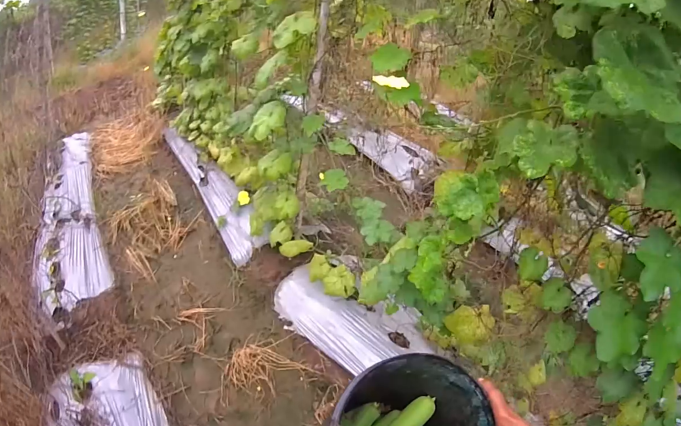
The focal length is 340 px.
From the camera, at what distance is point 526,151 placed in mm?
564

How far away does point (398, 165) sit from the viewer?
9.427 feet

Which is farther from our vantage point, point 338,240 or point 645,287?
point 338,240

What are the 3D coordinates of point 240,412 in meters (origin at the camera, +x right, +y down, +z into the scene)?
(-0.437, 0.856, 1.245)

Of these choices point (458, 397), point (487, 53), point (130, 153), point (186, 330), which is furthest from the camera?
point (130, 153)

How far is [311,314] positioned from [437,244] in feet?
2.938

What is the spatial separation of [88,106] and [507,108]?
5.259 meters

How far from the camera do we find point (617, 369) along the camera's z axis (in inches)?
24.75

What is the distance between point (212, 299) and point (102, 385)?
0.769 meters

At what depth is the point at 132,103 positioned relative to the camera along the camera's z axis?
358.1cm

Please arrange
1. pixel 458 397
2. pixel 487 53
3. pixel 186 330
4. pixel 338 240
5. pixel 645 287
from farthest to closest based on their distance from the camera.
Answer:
pixel 338 240 > pixel 186 330 > pixel 487 53 > pixel 458 397 > pixel 645 287

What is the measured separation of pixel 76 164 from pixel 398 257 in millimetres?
3107

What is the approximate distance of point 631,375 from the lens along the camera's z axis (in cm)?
60.3

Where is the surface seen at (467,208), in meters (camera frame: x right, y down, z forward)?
(0.292, -0.015, 0.746)

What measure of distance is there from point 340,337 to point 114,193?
2074 millimetres

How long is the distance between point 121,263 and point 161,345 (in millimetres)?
745

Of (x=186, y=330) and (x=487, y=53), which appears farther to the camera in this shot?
(x=186, y=330)

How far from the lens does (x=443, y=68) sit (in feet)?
2.917

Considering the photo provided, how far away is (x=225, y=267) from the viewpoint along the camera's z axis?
73.20 inches

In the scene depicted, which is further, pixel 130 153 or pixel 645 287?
pixel 130 153

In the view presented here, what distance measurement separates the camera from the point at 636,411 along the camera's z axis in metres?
0.624

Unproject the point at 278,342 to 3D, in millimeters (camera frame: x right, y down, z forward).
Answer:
(-294, 608, 1509)

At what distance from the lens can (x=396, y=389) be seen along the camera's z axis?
65.5 centimetres
